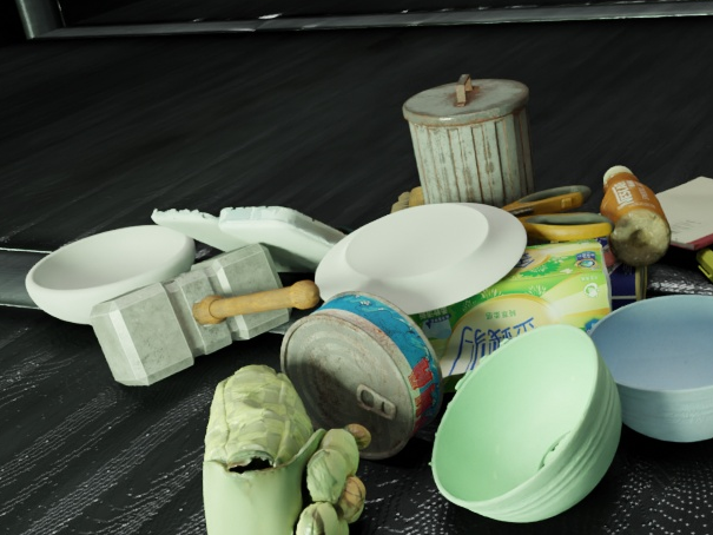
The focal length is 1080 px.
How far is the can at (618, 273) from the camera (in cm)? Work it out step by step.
Edges: (555, 243), (646, 296)
Actual size ≈ 10.2 cm
Size in pixels = √((646 − 555)² + (296 − 243)²) = 105 px
Distance from the camera = focal length × actual size / size in pixels = 1080 × 10.2 / 105 = 104.9 cm
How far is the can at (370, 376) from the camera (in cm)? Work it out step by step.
Edges: (318, 307), (408, 443)
Actual size ≈ 13.0 cm
Size in pixels = √((408 − 318)² + (443 − 307)²) = 163 px
Distance from the camera = focal length × actual size / size in pixels = 1080 × 13.0 / 163 = 86.1 cm
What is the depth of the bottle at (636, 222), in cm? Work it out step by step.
Edges: (616, 165), (648, 266)
Actual size ≈ 10.4 cm
Size in pixels = √((648 − 616)² + (266 − 165)²) = 106 px
Distance from the camera = focal length × actual size / size in pixels = 1080 × 10.4 / 106 = 106.0 cm
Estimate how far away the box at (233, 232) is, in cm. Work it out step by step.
Edges: (154, 211), (319, 264)
Actual size ≈ 18.0 cm
Size in pixels = √((319 − 154)² + (264 − 211)²) = 173 px
Distance from the camera = focal length × actual size / size in pixels = 1080 × 18.0 / 173 = 112.4 cm
